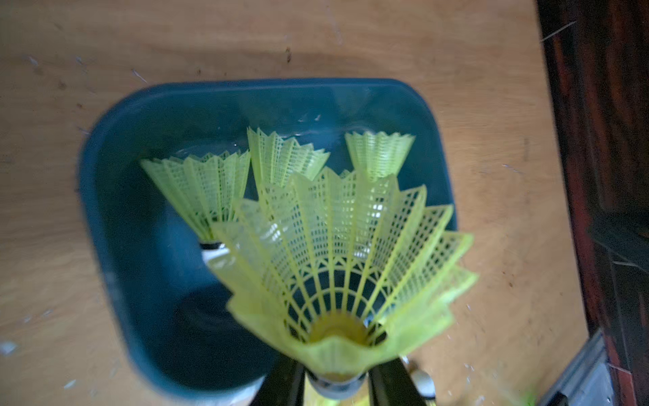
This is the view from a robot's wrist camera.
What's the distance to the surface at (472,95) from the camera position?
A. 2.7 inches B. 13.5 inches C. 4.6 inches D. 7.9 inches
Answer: B. 13.5 inches
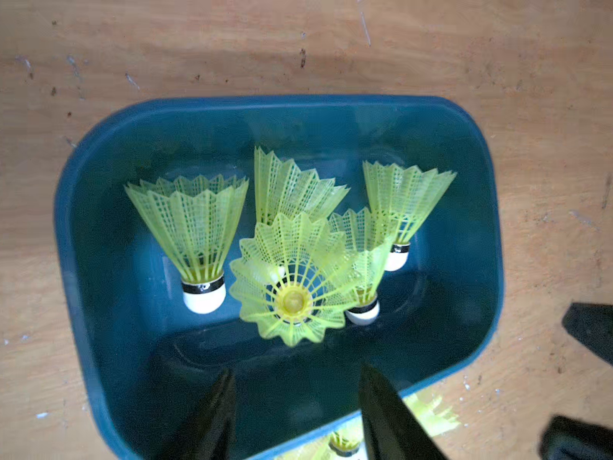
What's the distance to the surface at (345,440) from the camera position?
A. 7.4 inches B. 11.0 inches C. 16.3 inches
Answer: A. 7.4 inches
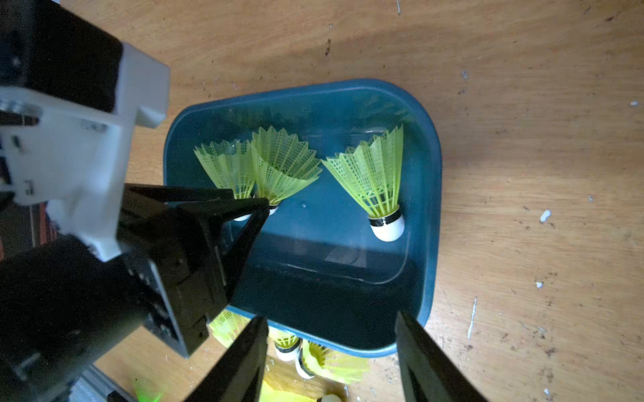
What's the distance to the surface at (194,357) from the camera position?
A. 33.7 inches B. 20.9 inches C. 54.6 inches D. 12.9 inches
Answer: D. 12.9 inches
